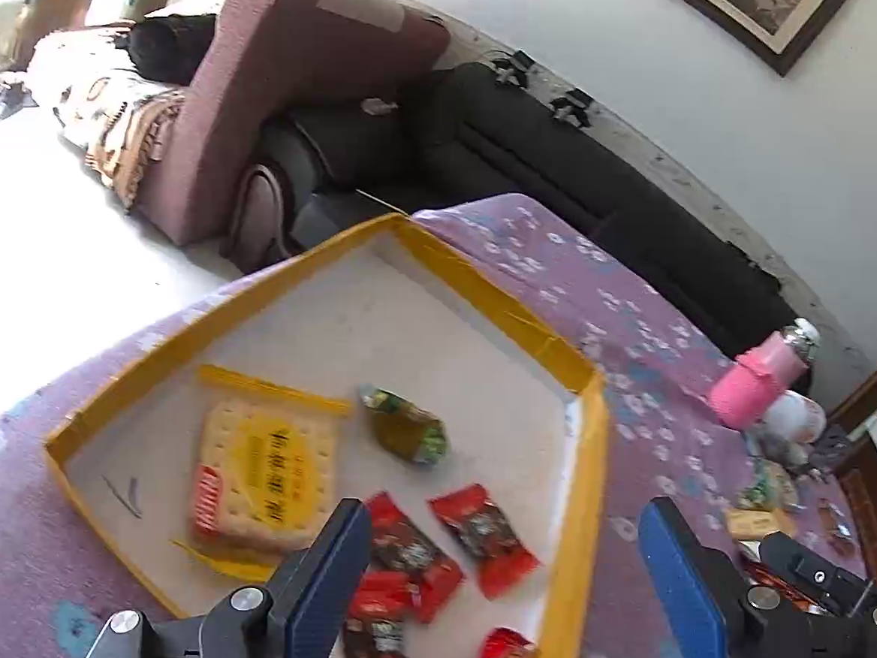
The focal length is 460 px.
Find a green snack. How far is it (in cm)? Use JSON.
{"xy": [413, 434], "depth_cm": 24.1}
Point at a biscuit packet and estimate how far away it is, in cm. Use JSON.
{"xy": [263, 499], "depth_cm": 16.8}
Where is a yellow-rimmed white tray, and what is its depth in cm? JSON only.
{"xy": [384, 305], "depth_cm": 32.6}
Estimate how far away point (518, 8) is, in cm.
139.6
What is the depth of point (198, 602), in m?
0.138
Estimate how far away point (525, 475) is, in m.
0.309
